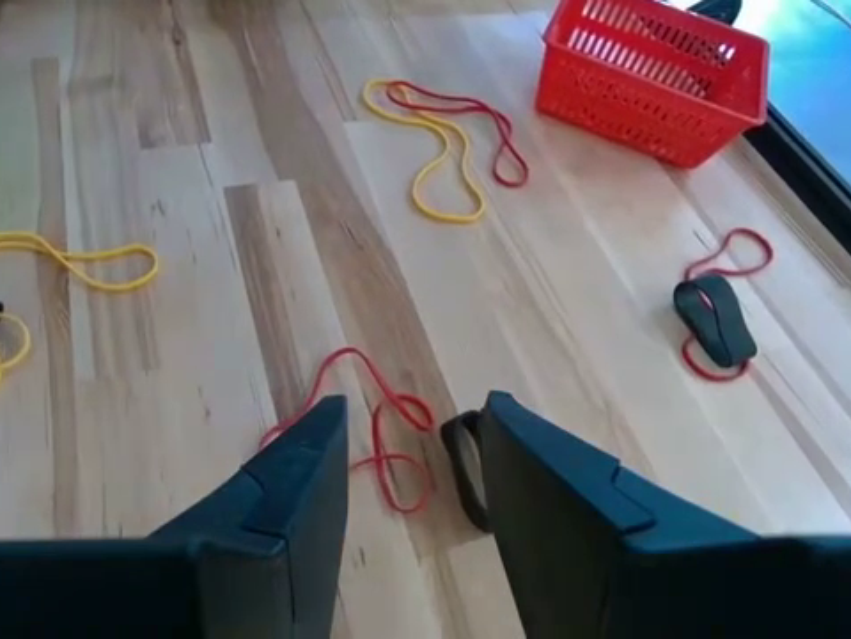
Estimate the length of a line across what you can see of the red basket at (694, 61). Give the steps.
True size ≈ 14.9 cm
Edge pixels: (547, 42), (765, 117)
Size in pixels = sqrt((765 - 547)^2 + (117 - 42)^2) = 231 px
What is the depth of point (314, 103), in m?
0.398
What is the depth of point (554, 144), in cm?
41.1
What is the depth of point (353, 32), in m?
0.450
